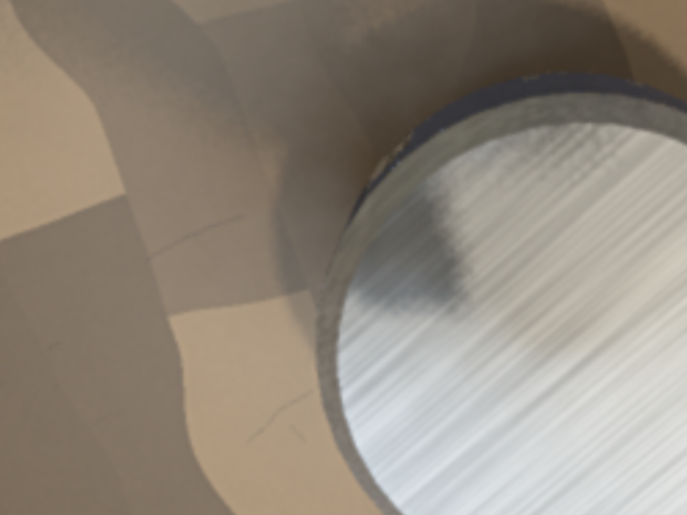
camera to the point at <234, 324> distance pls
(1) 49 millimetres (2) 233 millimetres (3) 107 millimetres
2

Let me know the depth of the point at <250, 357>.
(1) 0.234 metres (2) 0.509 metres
1

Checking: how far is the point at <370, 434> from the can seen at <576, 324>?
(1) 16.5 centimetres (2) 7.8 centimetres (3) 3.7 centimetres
3

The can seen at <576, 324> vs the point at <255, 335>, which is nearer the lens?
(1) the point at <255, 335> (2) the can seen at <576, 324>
2

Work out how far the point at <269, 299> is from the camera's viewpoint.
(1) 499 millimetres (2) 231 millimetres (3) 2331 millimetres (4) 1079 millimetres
2

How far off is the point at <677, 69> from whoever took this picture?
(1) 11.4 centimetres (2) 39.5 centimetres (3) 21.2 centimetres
3

